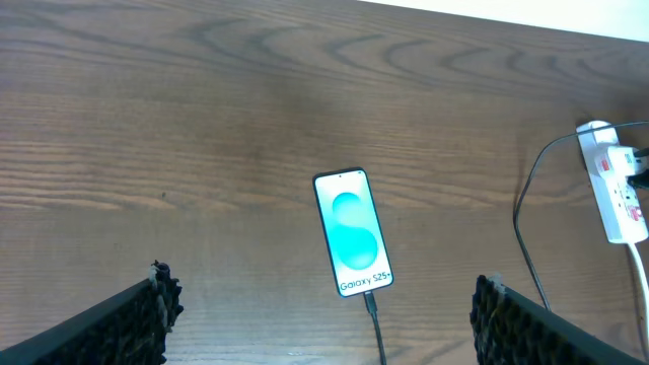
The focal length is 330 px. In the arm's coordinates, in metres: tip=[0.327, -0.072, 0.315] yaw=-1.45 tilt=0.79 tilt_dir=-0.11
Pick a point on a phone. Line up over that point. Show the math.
Phone: at (359, 259)
Where the gripper would land: (263, 290)
Offset right in the picture: about 0.117 m
Offset up in the picture: about 0.039 m
Picture right, in the arm's axes = (cos(yaw), sin(yaw)) = (cos(-1.45), sin(-1.45)) = (0.121, -0.993)
Picture up, in the arm's axes = (-sin(yaw), cos(yaw)) = (0.993, 0.121)
Move = offset right * picture right + offset up * picture up = 0.117 * (0.121, -0.993) + 0.039 * (0.993, 0.121) = (0.053, -0.111) m
Goal = tip + move = (0.327, -0.072) + (0.053, -0.111) = (0.380, -0.183) m
Distance to move = sqrt(0.053^2 + (-0.111)^2) = 0.123 m
Lined up before moving (within 0.02 m)? 0.123 >= 0.02, so no
